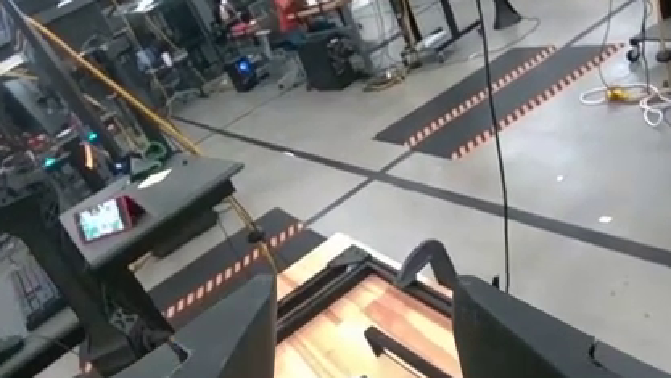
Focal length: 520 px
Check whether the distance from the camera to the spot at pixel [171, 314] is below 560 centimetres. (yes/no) Yes
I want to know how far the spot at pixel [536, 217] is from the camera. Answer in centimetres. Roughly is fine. Approx. 232 centimetres
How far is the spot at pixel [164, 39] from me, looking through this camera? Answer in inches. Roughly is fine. Approx. 240 inches
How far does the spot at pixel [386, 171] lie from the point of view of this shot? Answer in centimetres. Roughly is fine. Approx. 339 centimetres
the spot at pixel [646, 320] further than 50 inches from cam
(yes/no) Yes
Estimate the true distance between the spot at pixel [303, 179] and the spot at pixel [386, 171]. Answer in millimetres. Approx. 763 millimetres
